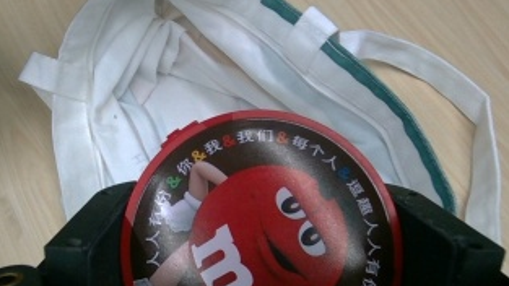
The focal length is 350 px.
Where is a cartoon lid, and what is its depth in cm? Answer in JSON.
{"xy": [261, 242], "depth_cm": 7.7}
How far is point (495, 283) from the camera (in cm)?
6.6
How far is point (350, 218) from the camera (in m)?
0.08
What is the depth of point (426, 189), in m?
0.20
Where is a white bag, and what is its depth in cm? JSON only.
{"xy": [179, 56], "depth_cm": 29.9}
